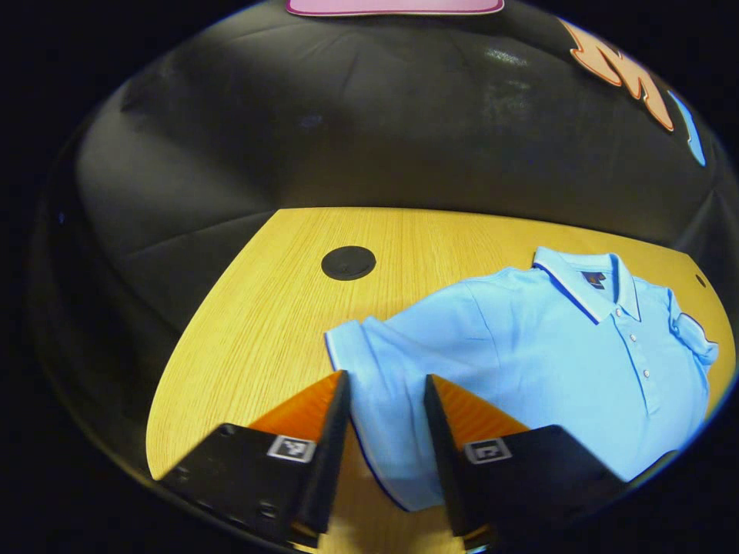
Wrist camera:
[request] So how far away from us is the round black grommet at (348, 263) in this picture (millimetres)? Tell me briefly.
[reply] The camera is 250 millimetres from the round black grommet at (348, 263).
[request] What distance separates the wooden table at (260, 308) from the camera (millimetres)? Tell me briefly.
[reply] Around 212 millimetres.
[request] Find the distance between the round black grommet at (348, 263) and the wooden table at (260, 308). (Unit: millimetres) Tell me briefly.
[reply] About 101 millimetres apart.
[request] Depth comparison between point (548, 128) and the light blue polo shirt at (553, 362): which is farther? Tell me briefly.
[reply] Point (548, 128) is further.
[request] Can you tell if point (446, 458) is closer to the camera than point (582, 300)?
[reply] yes
